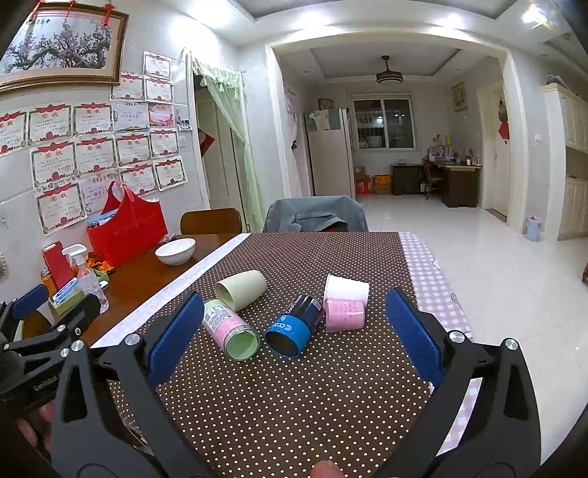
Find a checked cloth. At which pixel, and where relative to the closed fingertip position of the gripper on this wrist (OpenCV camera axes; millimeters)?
(430,279), offset (330, 91, 345)

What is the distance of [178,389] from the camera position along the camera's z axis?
0.262m

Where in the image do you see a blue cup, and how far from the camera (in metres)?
(294,327), 0.330 metres

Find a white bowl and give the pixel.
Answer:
(175, 251)

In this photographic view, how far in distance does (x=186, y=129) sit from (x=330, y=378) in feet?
5.733

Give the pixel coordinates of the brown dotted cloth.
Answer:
[294, 396]

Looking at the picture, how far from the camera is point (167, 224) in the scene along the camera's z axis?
1.321 m

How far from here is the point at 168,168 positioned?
1320 millimetres

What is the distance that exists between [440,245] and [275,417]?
2.378m

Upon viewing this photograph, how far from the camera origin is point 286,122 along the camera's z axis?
2527 mm

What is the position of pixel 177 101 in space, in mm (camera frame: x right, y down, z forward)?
(-861, -925, 1313)

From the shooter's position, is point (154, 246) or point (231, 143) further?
point (231, 143)

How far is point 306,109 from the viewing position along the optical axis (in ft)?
12.396

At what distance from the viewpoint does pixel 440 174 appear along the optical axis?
351.0 centimetres

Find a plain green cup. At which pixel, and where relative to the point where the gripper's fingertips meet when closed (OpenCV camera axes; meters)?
[243,288], offset (-0.111, 0.093, 0.333)

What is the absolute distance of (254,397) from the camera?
0.857 feet

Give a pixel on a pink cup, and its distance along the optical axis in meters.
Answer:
(344,314), 0.359 meters

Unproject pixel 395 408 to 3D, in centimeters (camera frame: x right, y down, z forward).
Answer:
(13.3, 24.0, 20.6)

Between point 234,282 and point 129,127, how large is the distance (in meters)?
1.191

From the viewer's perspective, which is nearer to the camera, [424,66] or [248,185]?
[248,185]

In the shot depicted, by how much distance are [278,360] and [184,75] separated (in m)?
1.924

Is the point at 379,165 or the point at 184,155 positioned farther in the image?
the point at 379,165

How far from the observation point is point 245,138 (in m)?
2.321
